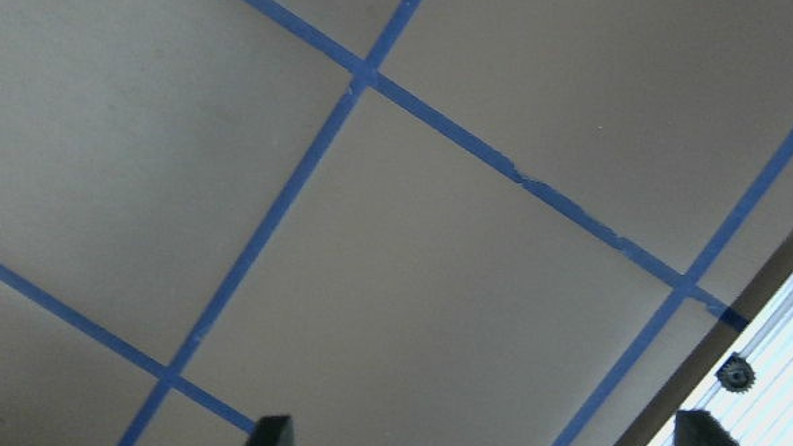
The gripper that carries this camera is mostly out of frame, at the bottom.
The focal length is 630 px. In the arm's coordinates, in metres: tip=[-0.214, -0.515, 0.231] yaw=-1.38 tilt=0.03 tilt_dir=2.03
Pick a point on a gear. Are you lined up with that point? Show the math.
Gear: at (737, 376)
Where the gripper would land: (463, 248)
Error right in the picture ≈ 0.173 m
Error up in the picture ≈ -0.085 m
Picture right, in the arm's axes = (cos(yaw), sin(yaw)) = (cos(-1.38), sin(-1.38)) = (0.190, -0.982)
Picture up, in the arm's axes = (-sin(yaw), cos(yaw)) = (0.982, 0.190)
Move = error right × picture right + error up × picture up = 0.173 × (0.190, -0.982) + (-0.085) × (0.982, 0.190) = (-0.051, -0.186) m
Target = tip + move = (-0.214, -0.515) + (-0.051, -0.186) = (-0.265, -0.701) m
Length of the move = √((-0.051)² + (-0.186)²) = 0.193 m
Lined up (within 0.02 m)? 0.193 ≥ 0.02, so no
